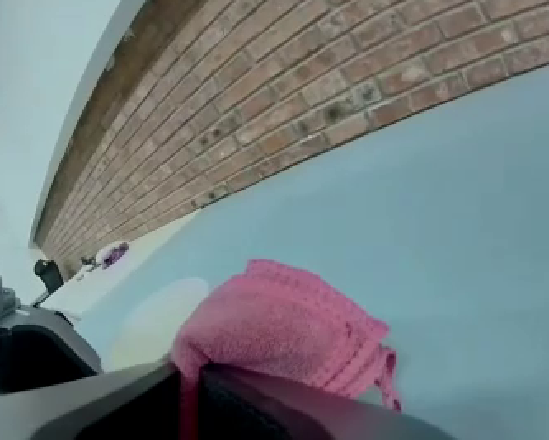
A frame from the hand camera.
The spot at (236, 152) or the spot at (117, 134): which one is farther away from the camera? spot at (117, 134)
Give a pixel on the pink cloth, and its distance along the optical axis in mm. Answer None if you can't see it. (287, 328), 102mm
